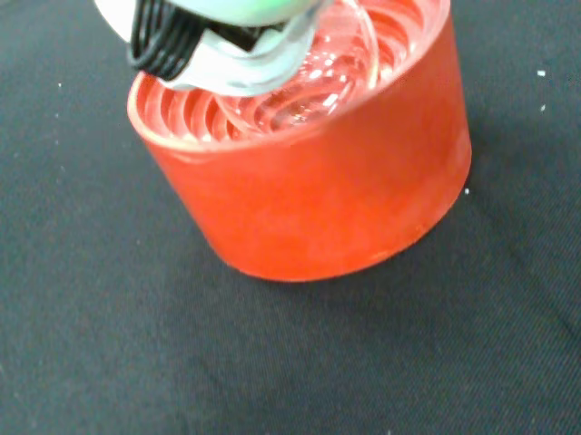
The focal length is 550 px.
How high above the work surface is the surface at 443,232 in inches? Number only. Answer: 0.0
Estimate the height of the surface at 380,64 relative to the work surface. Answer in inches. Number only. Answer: 1.3
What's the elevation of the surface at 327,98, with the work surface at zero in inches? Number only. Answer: 1.2
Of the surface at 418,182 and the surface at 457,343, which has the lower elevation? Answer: surface at 457,343
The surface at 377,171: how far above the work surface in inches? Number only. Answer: 1.2
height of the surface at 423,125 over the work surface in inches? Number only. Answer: 1.4
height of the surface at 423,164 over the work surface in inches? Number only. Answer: 1.0
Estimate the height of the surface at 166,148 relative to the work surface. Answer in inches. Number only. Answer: 2.0
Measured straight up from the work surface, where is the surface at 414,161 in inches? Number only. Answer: 1.1
